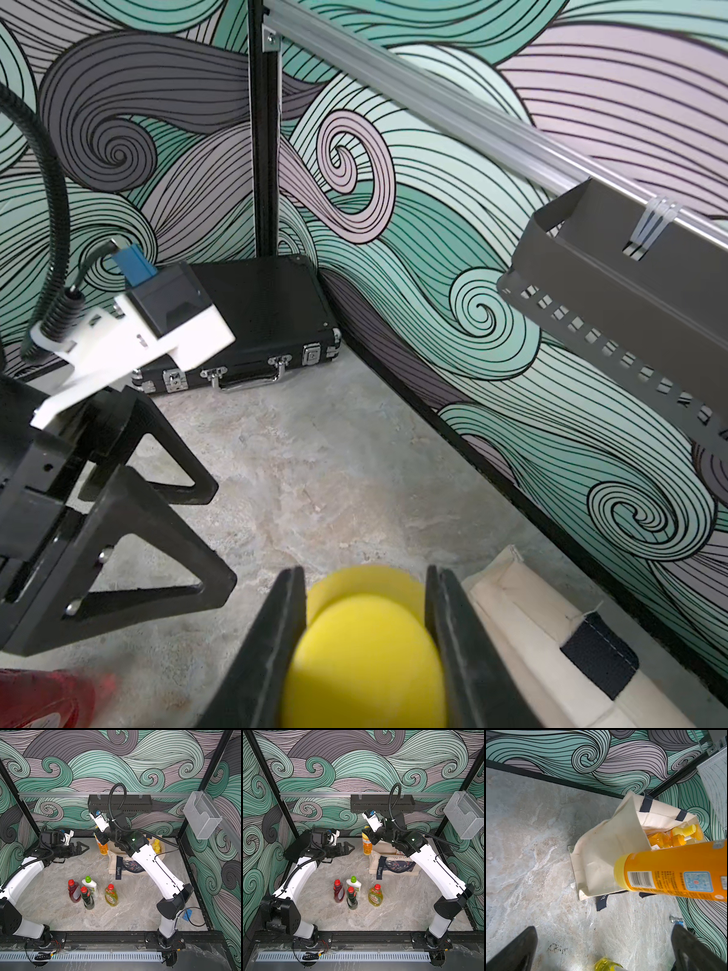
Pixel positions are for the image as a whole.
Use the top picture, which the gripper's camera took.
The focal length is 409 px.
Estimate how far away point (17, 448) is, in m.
0.171
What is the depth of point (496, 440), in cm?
60.6
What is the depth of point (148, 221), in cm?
63.9
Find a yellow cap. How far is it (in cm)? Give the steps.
Pixel: (364, 661)
Edge pixels: (292, 660), (440, 660)
Span in the image = 440 - 292 = 148 px
True span ~ 2.6 cm
Depth = focal length * true span / span in the image = 409 * 2.6 / 148 = 7.2 cm
